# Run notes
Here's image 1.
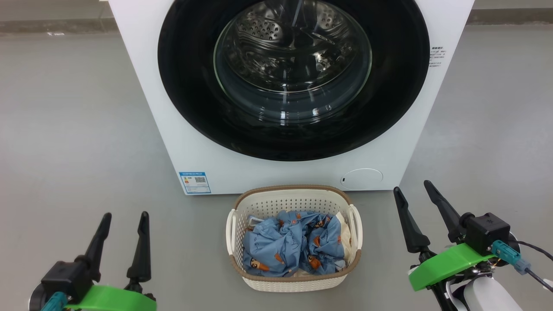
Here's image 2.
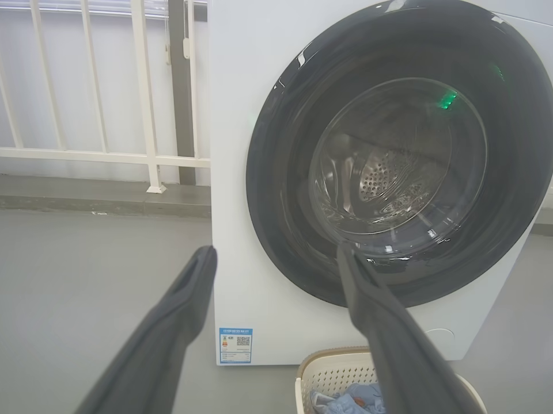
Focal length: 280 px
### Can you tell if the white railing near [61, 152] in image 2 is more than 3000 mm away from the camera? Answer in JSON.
{"value": false}

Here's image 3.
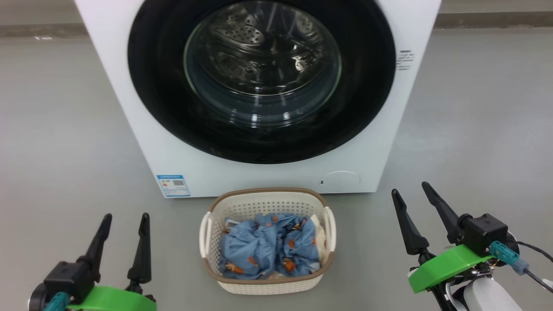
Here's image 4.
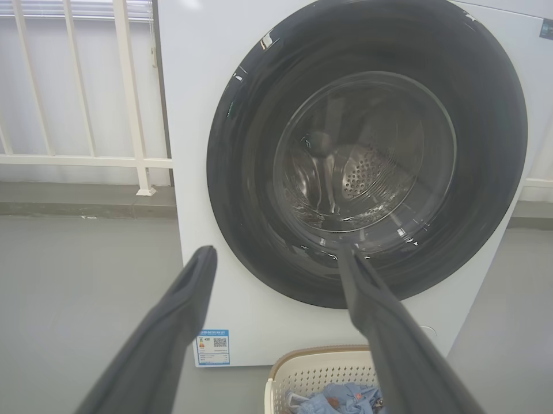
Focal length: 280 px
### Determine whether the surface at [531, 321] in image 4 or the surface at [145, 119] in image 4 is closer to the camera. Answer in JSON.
{"value": "surface at [531, 321] in image 4"}

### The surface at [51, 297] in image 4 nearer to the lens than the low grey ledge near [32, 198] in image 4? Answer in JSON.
{"value": true}

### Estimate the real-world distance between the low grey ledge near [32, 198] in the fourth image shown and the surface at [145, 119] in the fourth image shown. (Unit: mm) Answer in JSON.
{"value_mm": 572}

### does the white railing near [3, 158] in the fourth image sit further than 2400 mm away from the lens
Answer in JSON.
{"value": false}

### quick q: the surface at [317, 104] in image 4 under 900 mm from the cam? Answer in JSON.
{"value": true}

